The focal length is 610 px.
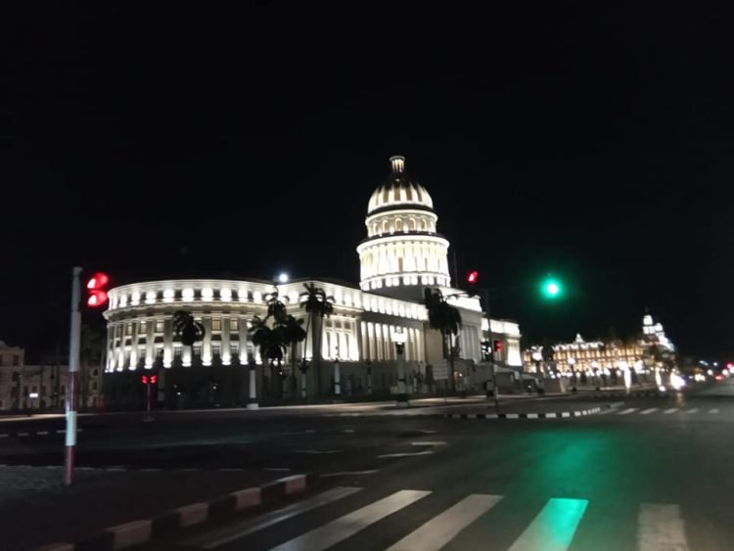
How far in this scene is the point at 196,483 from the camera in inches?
429

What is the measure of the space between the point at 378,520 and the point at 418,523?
0.57 meters

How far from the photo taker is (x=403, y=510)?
9.11 m

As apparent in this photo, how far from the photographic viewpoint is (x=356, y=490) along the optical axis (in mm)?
10820

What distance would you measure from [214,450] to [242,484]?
7868 mm

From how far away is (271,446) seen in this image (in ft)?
62.2

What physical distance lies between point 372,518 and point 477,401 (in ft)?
164

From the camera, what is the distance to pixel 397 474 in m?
12.7

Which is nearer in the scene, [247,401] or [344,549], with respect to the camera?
[344,549]

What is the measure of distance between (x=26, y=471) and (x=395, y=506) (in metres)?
8.67

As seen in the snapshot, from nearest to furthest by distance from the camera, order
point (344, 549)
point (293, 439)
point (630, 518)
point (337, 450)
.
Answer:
1. point (344, 549)
2. point (630, 518)
3. point (337, 450)
4. point (293, 439)

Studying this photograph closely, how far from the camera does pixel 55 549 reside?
6781mm

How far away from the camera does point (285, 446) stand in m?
18.8

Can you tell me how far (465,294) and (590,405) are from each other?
1395 cm

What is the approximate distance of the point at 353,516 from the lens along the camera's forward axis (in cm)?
877

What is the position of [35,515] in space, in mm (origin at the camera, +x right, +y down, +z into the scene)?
(-4658, 3371, 8594)

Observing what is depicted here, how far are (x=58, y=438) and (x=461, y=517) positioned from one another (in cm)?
2395

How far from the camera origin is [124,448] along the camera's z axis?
19.8m

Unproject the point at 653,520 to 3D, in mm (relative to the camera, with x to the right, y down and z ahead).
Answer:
(3875, 3312, 8273)

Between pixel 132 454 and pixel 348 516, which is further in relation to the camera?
pixel 132 454

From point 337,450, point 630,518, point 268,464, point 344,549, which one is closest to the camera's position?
point 344,549

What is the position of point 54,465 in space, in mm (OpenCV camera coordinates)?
(-7898, 4795, 15438)

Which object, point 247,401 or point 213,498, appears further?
point 247,401
